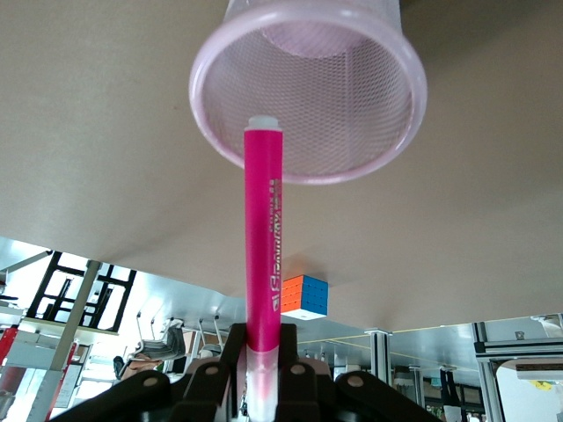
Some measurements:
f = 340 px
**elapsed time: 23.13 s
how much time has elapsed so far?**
23.13 seconds have elapsed.

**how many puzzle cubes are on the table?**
just one

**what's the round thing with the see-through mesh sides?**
it's a pale pink mesh cup, like a pen holder.

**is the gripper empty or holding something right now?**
the gripper is holding something between its jaws.

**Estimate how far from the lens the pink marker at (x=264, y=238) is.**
5.1 inches

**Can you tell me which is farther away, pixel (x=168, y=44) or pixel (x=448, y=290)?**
pixel (x=448, y=290)

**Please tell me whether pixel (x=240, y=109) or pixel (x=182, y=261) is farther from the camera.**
pixel (x=182, y=261)

